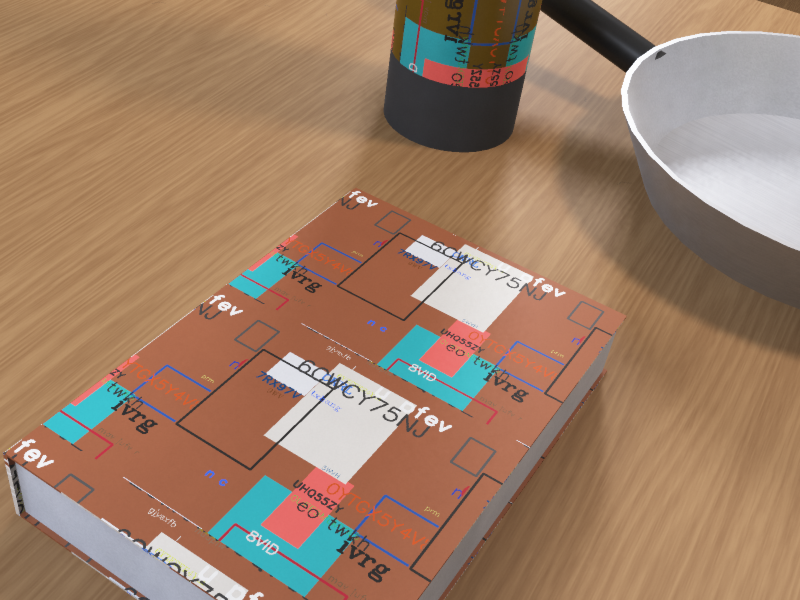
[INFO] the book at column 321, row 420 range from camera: 341 mm
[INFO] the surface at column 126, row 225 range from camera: 461 mm
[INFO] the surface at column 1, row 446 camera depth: 357 mm
